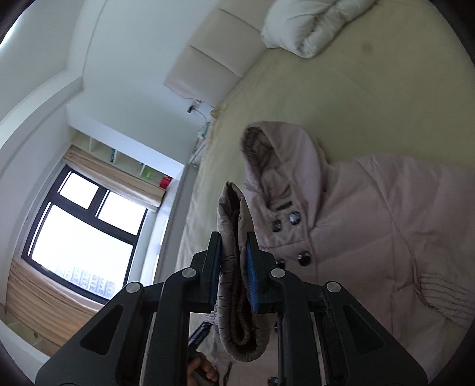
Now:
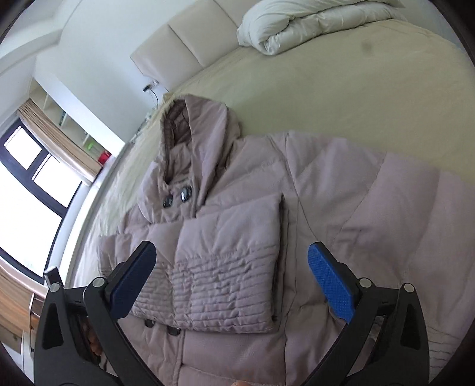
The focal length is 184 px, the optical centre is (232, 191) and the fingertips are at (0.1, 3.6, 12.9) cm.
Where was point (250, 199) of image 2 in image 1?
[357, 219]
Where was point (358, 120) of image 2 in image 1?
[416, 130]
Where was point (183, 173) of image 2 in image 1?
[282, 197]
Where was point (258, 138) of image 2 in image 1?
[348, 163]
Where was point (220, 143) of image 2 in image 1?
[319, 171]
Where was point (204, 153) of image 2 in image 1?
[303, 181]
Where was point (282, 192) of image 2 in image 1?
[379, 210]
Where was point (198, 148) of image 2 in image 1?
[294, 175]
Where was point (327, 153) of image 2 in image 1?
[403, 173]
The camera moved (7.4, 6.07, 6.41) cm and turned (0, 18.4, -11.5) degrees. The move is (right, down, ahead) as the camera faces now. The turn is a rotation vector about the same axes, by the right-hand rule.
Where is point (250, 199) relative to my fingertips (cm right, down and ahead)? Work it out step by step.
Match in image 1: (357, 219)
Lens distortion: too large to triangulate
Depth ≈ 21.1 cm
Right of the camera = (x − centre x) × depth / focal length = (250 − 232) × 21.1 / 184 = 2.1 cm
Down from the camera = (y − centre y) × depth / focal length = (199 − 191) × 21.1 / 184 = 0.9 cm
From the fingertips = (right, down, depth) − fingertips = (2.1, 0.9, 21.1) − (0.1, 3.6, 12.9) = (2.0, -2.7, 8.2) cm
Between the fingers? no
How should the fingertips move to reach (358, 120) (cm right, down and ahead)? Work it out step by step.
Match in image 1: (416, 130)
Lens distortion: too large to triangulate
Depth ≈ 21.0 cm
Right of the camera ≈ 18.7 cm
Down from the camera ≈ -10.5 cm
From the fingertips = (right, down, depth) − fingertips = (18.7, -10.5, 21.0) − (0.1, 3.6, 12.9) = (18.6, -14.1, 8.1) cm
Between the fingers? no
